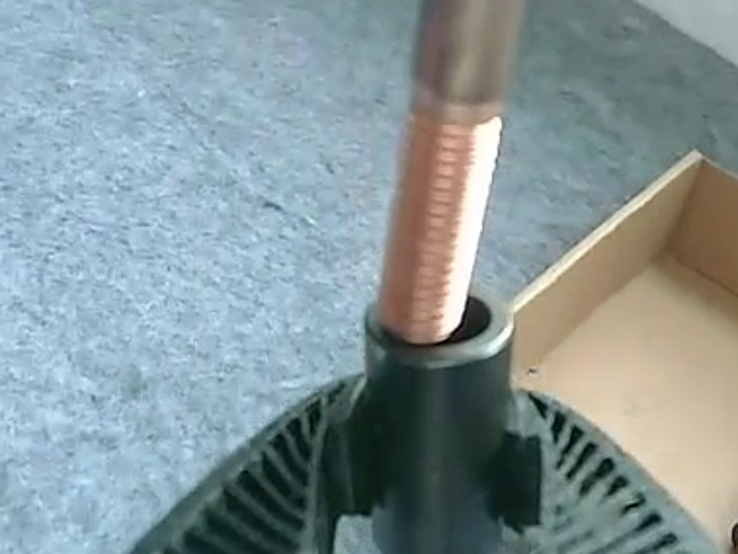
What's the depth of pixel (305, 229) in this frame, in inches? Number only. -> 14
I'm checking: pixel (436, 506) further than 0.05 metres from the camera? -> Yes.
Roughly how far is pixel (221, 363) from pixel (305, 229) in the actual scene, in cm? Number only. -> 7
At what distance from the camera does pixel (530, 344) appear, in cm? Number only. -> 29
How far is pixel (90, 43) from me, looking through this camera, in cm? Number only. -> 42
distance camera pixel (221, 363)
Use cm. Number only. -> 30
